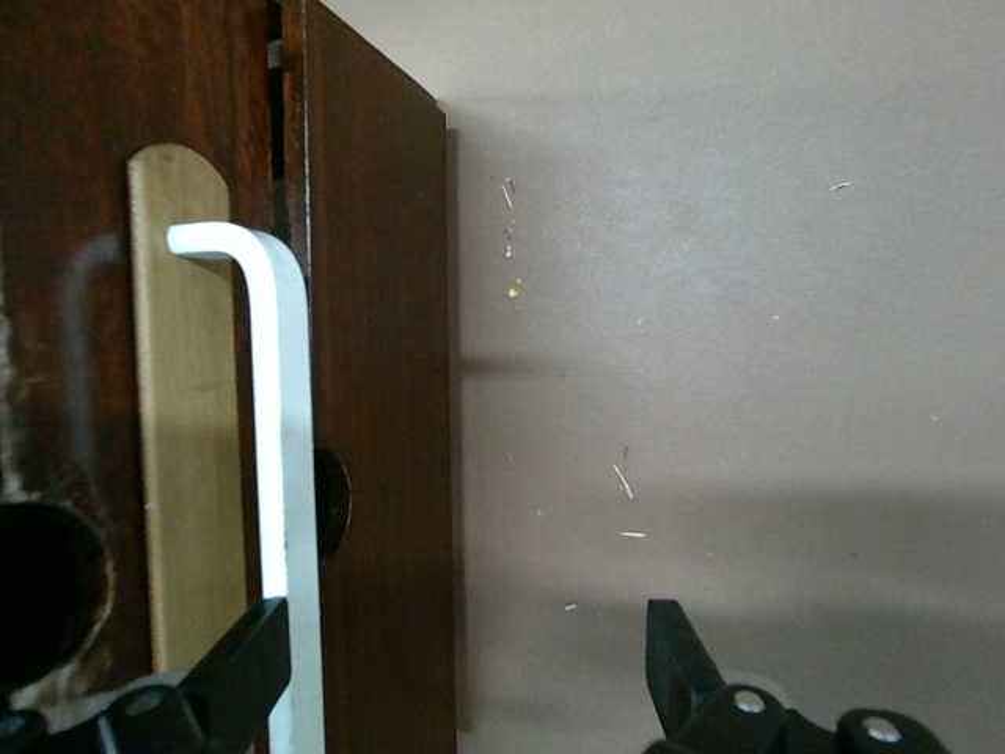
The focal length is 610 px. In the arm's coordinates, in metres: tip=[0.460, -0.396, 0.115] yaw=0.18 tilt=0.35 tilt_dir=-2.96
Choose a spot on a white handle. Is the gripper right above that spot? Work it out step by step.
White handle: pixel (277, 297)
Going straight down, the gripper lands at: (579, 495)
Error right in the picture: about -0.037 m
Error up in the picture: about 0.085 m
Picture right, in the arm's axes = (cos(yaw), sin(yaw)) = (cos(0.18), sin(0.18)) = (0.984, 0.179)
Picture up, in the arm's axes = (-sin(yaw), cos(yaw)) = (-0.179, 0.984)
Move = error right * picture right + error up * picture up = -0.037 * (0.984, 0.179) + 0.085 * (-0.179, 0.984) = (-0.052, 0.077) m
Goal = tip + move = (0.460, -0.396) + (-0.052, 0.077) = (0.408, -0.319) m
Distance to move = sqrt((-0.052)^2 + 0.077^2) = 0.093 m
Lined up (within 0.02 m)? 0.093 >= 0.02, so no
